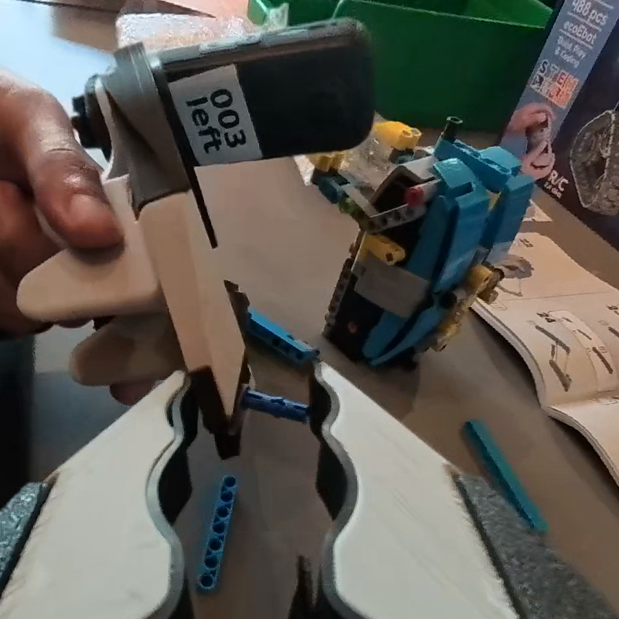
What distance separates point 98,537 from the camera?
72 mm

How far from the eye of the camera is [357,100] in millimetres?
237

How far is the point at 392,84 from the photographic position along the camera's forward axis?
1.909 ft

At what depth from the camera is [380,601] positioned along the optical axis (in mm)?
65

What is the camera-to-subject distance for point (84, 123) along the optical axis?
0.768ft

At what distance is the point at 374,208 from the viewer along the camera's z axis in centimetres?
28.1

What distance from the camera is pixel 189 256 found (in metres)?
0.142

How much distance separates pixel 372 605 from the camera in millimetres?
65
